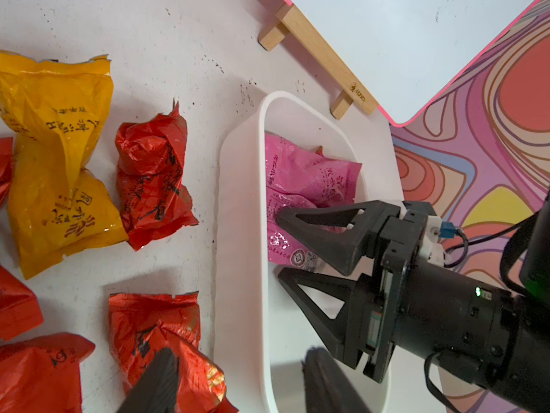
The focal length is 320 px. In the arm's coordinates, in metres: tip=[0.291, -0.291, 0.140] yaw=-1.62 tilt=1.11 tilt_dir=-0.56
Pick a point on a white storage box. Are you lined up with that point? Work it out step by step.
White storage box: at (265, 337)
Going straight down, the gripper lands at: (96, 357)
Offset right in the image ≈ 0.086 m
Offset up in the image ≈ 0.009 m
Image right, in the arm's axes = (cos(yaw), sin(yaw)) = (cos(-1.62), sin(-1.62)) = (-0.049, -0.999)
Image up, in the arm's axes = (-sin(yaw), cos(yaw)) = (0.999, -0.049)
Move = offset right × image right + offset up × image up = 0.086 × (-0.049, -0.999) + 0.009 × (0.999, -0.049) = (0.005, -0.086) m
Goal = tip + move = (0.291, -0.291) + (0.005, -0.086) = (0.296, -0.377) m
Length of the move = √(0.005² + (-0.086)²) = 0.086 m
Lined up (within 0.02 m)? 0.086 ≥ 0.02, so no
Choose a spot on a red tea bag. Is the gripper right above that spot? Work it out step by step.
Red tea bag: at (153, 142)
Going straight down, the gripper lands at: (96, 357)
Offset right in the image ≈ 0.005 m
Offset up in the image ≈ 0.107 m
Image right, in the arm's axes = (cos(yaw), sin(yaw)) = (cos(-1.62), sin(-1.62)) = (-0.049, -0.999)
Image up, in the arm's axes = (-sin(yaw), cos(yaw)) = (0.999, -0.049)
Move = offset right × image right + offset up × image up = 0.005 × (-0.049, -0.999) + 0.107 × (0.999, -0.049) = (0.107, -0.010) m
Goal = tip + move = (0.291, -0.291) + (0.107, -0.010) = (0.398, -0.301) m
Length of the move = √(0.107² + (-0.010)²) = 0.107 m
Lined up (within 0.02 m)? 0.107 ≥ 0.02, so no
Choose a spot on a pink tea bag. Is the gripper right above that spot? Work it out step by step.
Pink tea bag: at (313, 177)
Going straight down, the gripper lands at: (96, 357)
Offset right in the image ≈ 0.172 m
Offset up in the image ≈ 0.142 m
Image right, in the arm's axes = (cos(yaw), sin(yaw)) = (cos(-1.62), sin(-1.62)) = (-0.049, -0.999)
Image up, in the arm's axes = (-sin(yaw), cos(yaw)) = (0.999, -0.049)
Move = offset right × image right + offset up × image up = 0.172 × (-0.049, -0.999) + 0.142 × (0.999, -0.049) = (0.133, -0.179) m
Goal = tip + move = (0.291, -0.291) + (0.133, -0.179) = (0.424, -0.470) m
Length of the move = √(0.133² + (-0.179)²) = 0.223 m
Lined up (within 0.02 m)? 0.223 ≥ 0.02, so no
